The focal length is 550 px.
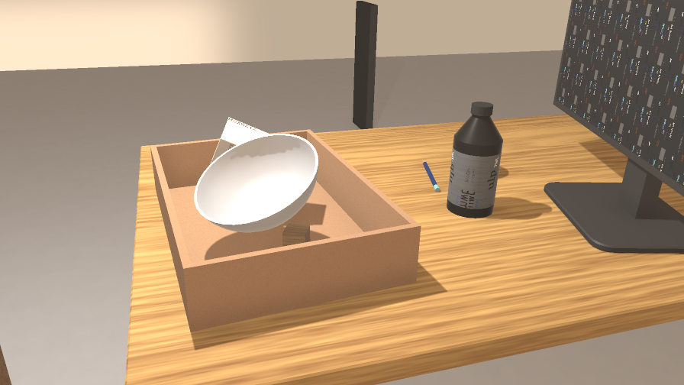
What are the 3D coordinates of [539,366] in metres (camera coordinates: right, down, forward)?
(0.528, 0.465, 1.474)

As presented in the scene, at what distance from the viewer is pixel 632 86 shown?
0.787 m

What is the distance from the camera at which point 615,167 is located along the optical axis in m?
1.012

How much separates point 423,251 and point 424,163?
1.010 feet

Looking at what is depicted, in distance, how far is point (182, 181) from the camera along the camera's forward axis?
2.891 ft

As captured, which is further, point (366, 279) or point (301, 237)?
point (301, 237)

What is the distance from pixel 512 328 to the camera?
0.573 m

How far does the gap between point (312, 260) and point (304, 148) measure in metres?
0.170

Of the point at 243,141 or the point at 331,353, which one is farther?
the point at 243,141

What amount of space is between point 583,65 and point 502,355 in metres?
0.587

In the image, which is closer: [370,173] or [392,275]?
[392,275]

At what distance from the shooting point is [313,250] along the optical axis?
0.577 meters

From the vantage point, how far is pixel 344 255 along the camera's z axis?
0.595 meters

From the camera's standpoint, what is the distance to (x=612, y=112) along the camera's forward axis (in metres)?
0.841

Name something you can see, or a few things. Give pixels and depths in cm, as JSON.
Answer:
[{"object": "bowl", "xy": [258, 183], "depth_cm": 72.5}, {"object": "cube", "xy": [295, 234], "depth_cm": 68.6}, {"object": "bottle", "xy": [475, 164], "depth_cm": 77.6}, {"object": "pencil", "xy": [431, 176], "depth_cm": 93.3}]

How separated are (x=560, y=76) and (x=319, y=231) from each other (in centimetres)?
58.7

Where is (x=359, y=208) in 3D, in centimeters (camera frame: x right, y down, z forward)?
(2.4, 2.2, 76.0)

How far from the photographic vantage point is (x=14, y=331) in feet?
5.137
